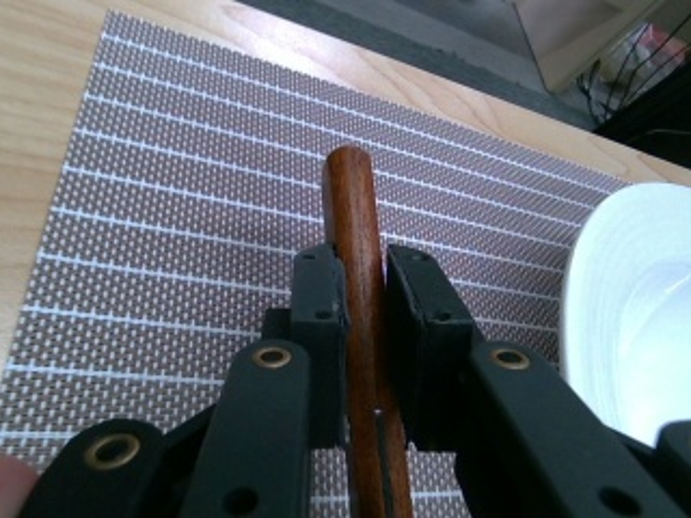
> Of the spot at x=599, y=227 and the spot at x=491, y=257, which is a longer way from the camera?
The spot at x=491, y=257 is the farther one.
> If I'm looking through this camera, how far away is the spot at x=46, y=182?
The depth is 4.4 inches.
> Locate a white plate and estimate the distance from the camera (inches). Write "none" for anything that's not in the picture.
x=664, y=314, 7.1 inches
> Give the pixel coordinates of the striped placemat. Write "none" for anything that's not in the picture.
x=188, y=216
